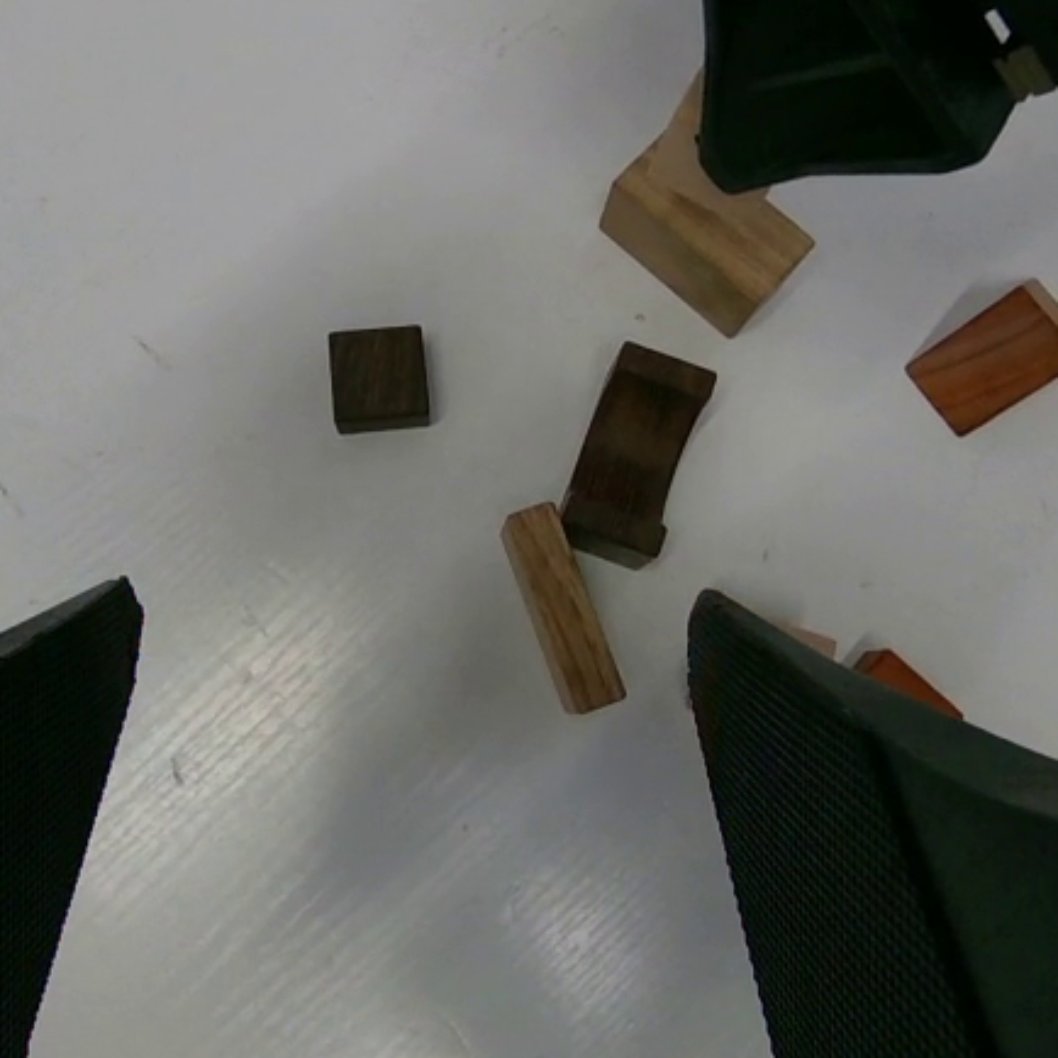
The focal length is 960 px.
Scanning the image from left to right, is the dark arch passed before the dark square block at (379, 376)? No
In which direction, left or right, would the reddish-brown block at (998, 359) travel across the frame if it were taken away from the middle? Right
Quick one: tapping the dark square block at (379, 376) to move it farther from the dark arch. right or left side, as seen in the image? Right
